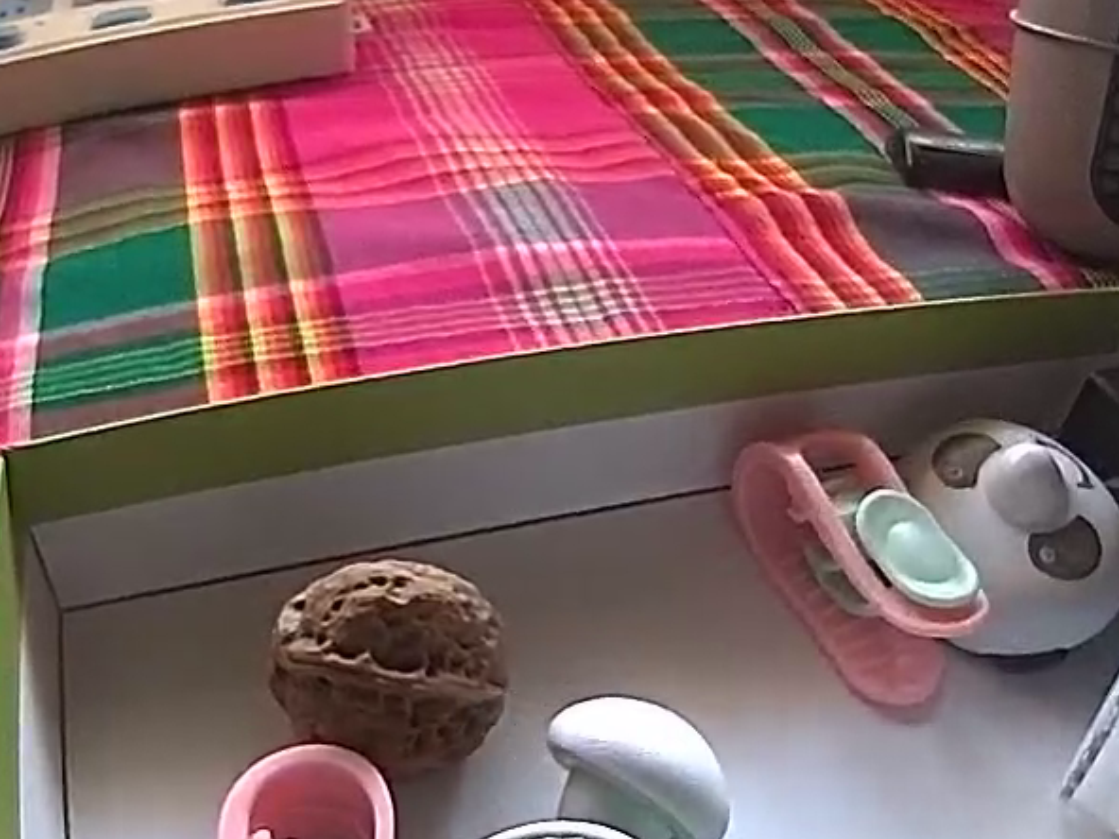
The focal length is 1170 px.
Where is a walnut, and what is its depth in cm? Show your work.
Location: (384, 647)
Opposite edges: (271, 667), (503, 667)
Span in pixels = 503 - 271 = 232 px
Physical span ≈ 3.0 cm
Depth = focal length × physical span / span in pixels = 1170 × 3.0 / 232 = 15.1 cm
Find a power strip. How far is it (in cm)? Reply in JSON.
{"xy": [258, 16], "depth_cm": 30.9}
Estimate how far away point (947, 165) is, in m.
0.29
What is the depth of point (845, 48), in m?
0.37
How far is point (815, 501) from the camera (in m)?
0.17
